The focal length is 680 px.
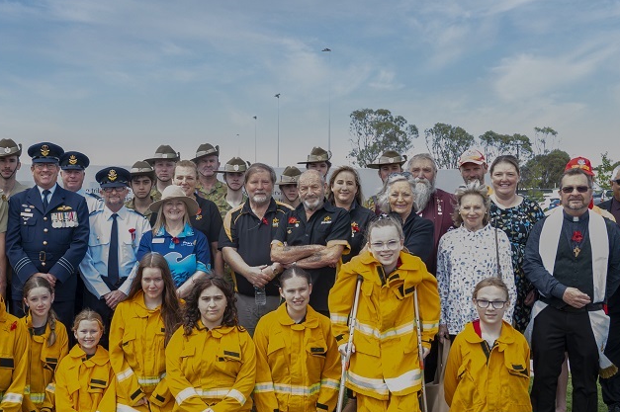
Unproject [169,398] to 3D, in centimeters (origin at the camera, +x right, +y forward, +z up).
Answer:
(-108, 510, -149)

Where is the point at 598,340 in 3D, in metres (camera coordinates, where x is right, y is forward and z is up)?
(2.24, 5.79, -1.07)

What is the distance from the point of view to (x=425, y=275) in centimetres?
493

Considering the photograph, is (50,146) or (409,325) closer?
(409,325)

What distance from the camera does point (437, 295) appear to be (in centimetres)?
503

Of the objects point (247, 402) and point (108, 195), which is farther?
point (108, 195)

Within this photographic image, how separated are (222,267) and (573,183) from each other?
306 centimetres

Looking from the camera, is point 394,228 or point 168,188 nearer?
point 394,228

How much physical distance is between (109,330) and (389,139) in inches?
2329

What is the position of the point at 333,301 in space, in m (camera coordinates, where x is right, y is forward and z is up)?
(0.16, 5.03, -0.70)

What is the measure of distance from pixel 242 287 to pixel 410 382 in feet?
6.08

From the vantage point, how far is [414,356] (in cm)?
479

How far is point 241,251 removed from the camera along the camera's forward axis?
592 cm

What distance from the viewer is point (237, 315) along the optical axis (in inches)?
220

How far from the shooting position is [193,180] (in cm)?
664

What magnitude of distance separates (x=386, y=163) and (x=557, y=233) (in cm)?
198

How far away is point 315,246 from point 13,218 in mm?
2645

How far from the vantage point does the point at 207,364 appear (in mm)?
4940

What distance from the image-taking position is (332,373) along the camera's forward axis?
206 inches

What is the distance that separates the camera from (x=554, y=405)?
230 inches

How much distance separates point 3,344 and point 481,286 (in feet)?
11.5
